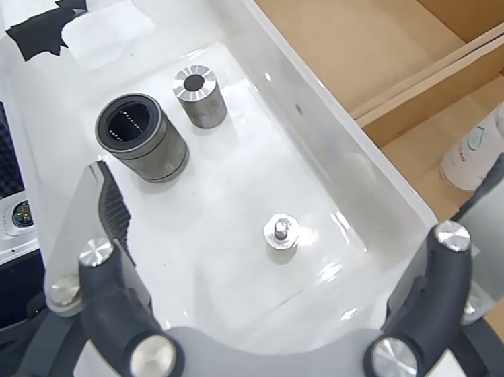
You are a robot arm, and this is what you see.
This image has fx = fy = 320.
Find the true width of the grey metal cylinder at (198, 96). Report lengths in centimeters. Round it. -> 4
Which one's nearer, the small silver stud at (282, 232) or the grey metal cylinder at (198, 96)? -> small silver stud
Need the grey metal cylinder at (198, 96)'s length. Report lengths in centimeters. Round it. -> 6
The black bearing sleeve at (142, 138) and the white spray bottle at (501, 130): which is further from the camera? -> black bearing sleeve
